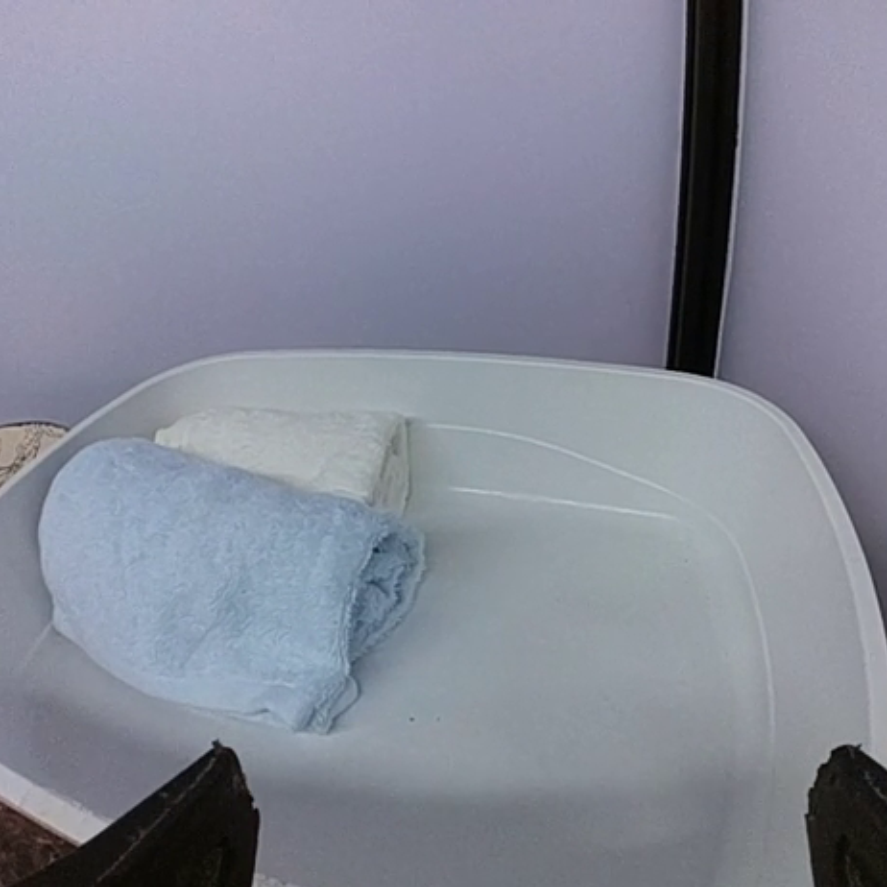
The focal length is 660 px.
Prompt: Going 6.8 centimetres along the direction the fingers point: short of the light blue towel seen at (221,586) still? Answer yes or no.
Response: Yes.

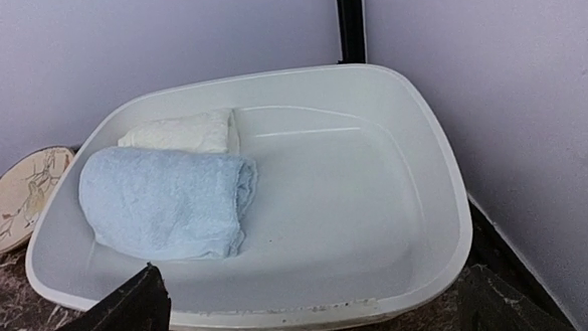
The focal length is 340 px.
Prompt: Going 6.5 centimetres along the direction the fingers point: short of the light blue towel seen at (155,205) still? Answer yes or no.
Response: Yes.

